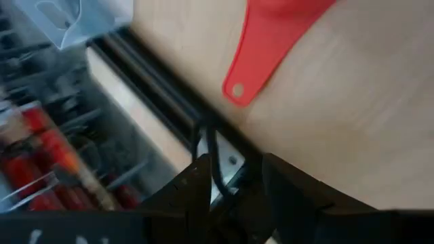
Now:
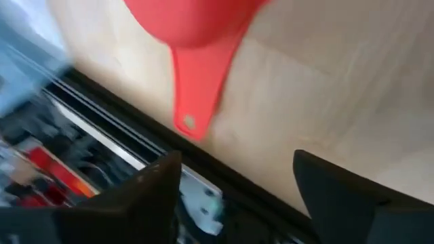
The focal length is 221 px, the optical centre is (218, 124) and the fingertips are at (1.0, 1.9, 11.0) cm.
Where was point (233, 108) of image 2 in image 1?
[276, 89]
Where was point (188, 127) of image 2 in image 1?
[234, 94]
